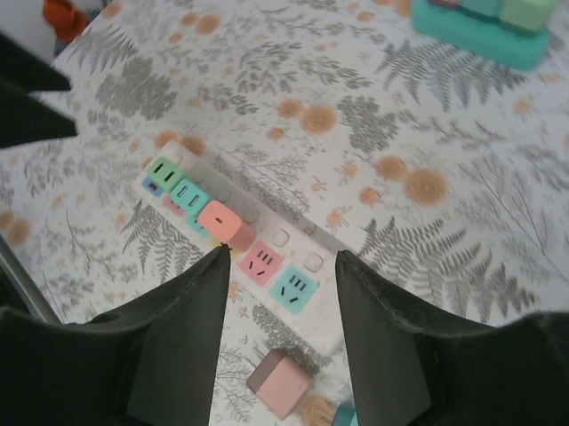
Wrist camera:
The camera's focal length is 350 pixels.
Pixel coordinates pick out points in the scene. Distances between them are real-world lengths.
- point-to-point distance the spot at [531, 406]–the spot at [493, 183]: 35.4 centimeters.
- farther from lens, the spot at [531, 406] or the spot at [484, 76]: The spot at [484, 76].
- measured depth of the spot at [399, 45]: 42.5 centimeters.
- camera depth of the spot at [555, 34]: 37.7 centimeters.
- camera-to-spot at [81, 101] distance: 54.7 centimeters.
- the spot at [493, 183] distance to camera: 33.9 centimeters.
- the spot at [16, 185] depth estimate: 52.0 centimeters.
